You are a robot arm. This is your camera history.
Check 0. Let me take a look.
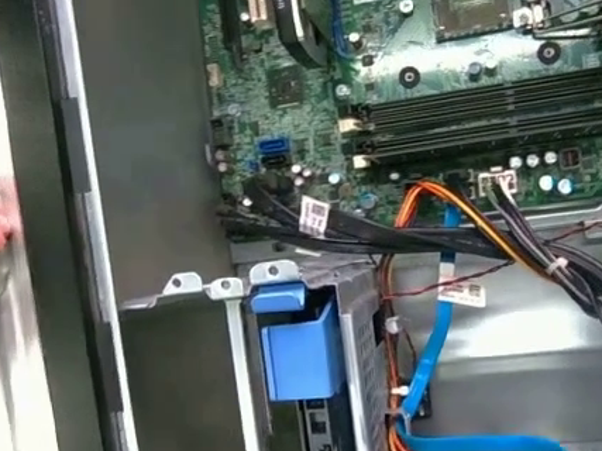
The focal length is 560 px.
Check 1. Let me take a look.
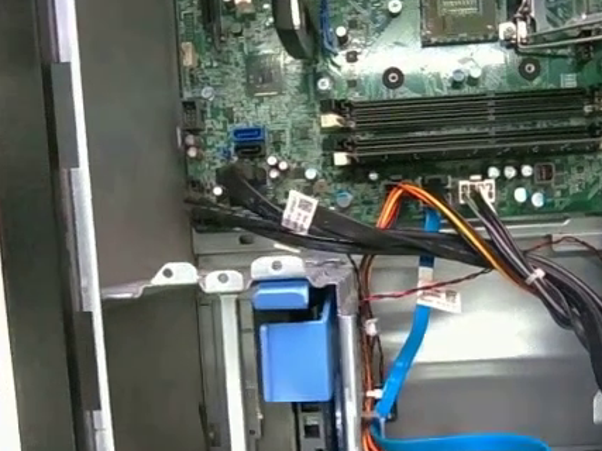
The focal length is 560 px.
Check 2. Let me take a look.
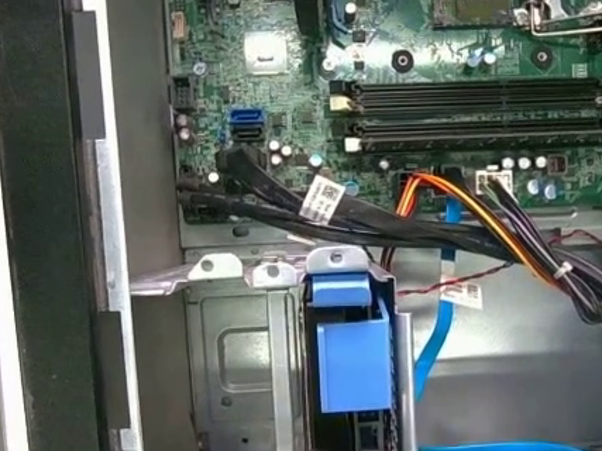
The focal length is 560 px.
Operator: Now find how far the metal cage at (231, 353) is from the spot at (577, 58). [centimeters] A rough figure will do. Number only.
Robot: 25
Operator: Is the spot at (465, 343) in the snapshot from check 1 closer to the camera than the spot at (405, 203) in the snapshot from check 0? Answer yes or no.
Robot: no
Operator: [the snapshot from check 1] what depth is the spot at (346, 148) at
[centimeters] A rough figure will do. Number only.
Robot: 30
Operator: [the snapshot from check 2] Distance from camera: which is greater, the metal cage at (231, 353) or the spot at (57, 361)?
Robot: metal cage at (231, 353)
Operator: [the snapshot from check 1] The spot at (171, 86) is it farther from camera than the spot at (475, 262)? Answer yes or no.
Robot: yes
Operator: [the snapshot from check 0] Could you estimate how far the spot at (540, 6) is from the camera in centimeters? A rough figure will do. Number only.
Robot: 29
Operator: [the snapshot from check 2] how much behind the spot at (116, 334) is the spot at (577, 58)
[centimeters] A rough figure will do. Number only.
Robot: 15
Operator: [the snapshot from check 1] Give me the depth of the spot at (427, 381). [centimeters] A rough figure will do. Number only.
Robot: 33
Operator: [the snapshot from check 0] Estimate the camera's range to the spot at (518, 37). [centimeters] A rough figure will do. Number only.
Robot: 30
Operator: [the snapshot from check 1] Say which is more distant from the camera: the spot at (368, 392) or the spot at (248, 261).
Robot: spot at (248, 261)
